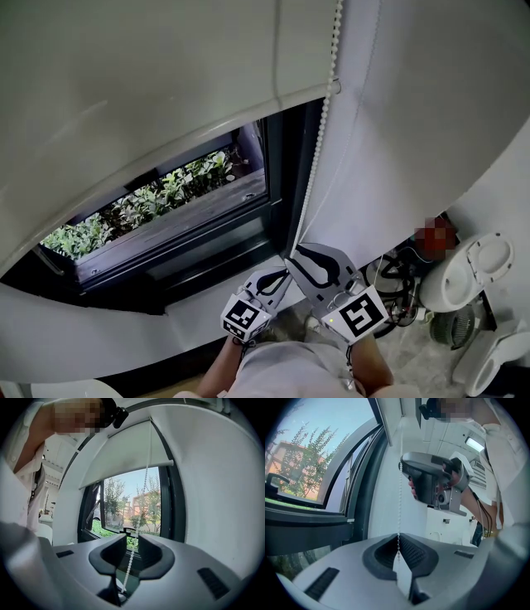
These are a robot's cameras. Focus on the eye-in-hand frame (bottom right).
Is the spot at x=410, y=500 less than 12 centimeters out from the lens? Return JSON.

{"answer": false}

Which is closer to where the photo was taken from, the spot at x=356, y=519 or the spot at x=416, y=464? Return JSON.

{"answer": "spot at x=416, y=464"}

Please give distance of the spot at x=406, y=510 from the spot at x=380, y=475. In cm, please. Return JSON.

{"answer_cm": 20.4}

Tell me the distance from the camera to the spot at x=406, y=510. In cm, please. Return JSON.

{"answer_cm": 23.3}

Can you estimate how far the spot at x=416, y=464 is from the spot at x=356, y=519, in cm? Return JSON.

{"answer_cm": 26.8}

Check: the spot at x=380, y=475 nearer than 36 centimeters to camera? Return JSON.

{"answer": true}

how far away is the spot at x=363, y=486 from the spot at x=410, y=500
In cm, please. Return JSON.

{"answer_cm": 20.4}

